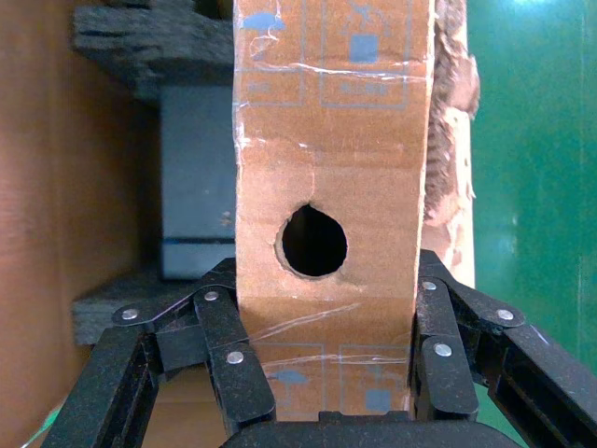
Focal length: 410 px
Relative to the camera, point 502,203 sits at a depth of 465 millimeters.
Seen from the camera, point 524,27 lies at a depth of 440 millimeters.
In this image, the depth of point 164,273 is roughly 437 millimeters.
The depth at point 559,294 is 474 millimeters.
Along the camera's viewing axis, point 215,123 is 434 millimeters out.
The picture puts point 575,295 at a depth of 474 millimeters.
